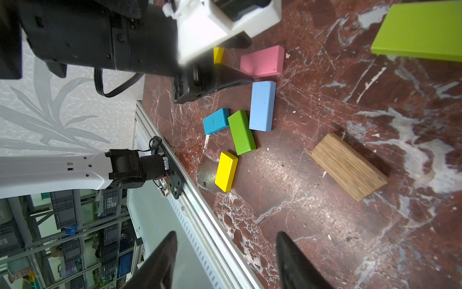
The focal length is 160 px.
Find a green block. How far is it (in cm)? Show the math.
Position in the image: (242, 136)
Endpoints: (236, 112), (246, 152)
Apparent size = √((246 − 236)² + (152 − 112)²) = 41 px
Physical size ≈ 6.0 cm
Depth = focal length × physical size / apparent size = 160 × 6.0 / 41 = 23.4 cm
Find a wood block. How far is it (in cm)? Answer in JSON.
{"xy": [355, 174], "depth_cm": 15.1}
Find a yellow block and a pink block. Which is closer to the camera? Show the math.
Yellow block: pixel (228, 160), depth ≈ 27.1 cm
Pink block: pixel (262, 63), depth ≈ 21.1 cm
Compare the depths: 21.1 < 27.1
Answer: pink block
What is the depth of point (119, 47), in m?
0.133
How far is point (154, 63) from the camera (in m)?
0.152
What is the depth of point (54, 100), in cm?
50.1
